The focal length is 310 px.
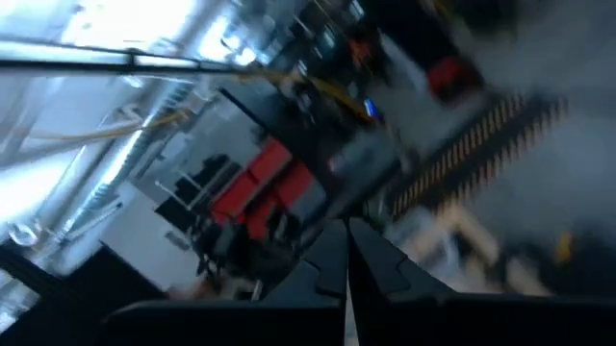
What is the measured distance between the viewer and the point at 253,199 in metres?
2.719

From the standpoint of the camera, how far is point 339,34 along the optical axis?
3431mm

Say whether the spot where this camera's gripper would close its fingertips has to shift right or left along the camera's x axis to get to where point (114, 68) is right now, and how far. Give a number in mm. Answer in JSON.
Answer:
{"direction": "left", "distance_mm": 1525}

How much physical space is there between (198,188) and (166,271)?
3.959 feet

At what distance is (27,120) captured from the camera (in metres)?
2.904

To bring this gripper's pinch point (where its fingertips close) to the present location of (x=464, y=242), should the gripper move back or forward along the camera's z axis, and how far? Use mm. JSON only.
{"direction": "forward", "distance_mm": 581}

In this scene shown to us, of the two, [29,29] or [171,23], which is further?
[171,23]

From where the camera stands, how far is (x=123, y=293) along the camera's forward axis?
8.289 ft

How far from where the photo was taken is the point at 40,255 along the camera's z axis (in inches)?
156.96

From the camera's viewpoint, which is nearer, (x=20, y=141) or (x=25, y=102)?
(x=25, y=102)

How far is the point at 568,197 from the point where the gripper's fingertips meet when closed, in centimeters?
69.9

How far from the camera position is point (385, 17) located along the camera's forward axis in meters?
3.162

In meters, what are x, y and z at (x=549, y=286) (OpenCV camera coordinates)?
(0.378, 0.178, 0.490)

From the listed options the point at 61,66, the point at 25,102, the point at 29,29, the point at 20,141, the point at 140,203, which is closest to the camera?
the point at 61,66

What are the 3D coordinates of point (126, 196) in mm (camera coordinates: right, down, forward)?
(-2546, 303, 4295)

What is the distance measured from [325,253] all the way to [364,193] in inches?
36.39

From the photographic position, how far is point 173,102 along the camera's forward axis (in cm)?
440.0

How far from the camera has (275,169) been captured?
264.8 centimetres

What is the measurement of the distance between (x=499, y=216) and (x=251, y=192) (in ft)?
7.319

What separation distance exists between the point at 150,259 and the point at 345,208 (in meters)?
3.741

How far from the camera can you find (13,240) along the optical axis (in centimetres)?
368.2

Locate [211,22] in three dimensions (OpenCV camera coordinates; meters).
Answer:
(-1.136, -1.743, 3.553)

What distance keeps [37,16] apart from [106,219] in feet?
9.177

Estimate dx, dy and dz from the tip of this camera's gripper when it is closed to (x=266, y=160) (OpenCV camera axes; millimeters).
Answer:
(-386, -135, 2540)

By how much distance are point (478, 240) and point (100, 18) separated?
3388mm

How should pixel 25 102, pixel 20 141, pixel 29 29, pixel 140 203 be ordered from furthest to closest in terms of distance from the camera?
pixel 140 203, pixel 20 141, pixel 25 102, pixel 29 29
